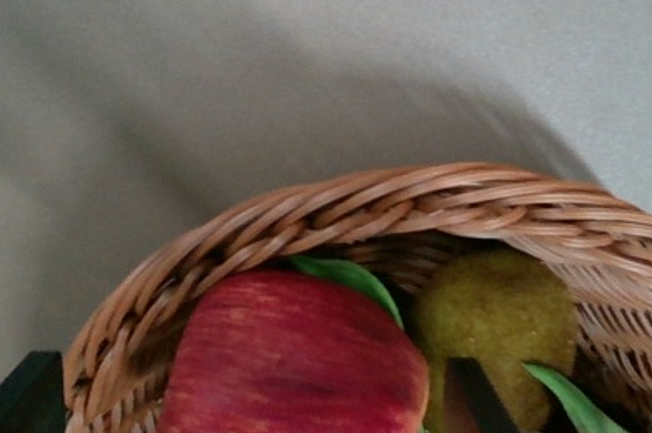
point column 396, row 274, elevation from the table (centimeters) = 2.1
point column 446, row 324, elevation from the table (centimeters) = 4.2
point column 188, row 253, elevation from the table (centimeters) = 6.2
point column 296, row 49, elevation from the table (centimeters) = 0.0
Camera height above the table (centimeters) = 21.9
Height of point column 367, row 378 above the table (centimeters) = 7.8
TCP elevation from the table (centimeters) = 7.9
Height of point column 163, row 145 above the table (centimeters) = 0.0
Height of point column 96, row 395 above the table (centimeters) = 6.7
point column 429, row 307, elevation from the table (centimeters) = 3.6
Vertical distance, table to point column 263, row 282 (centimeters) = 6.3
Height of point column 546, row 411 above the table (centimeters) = 4.7
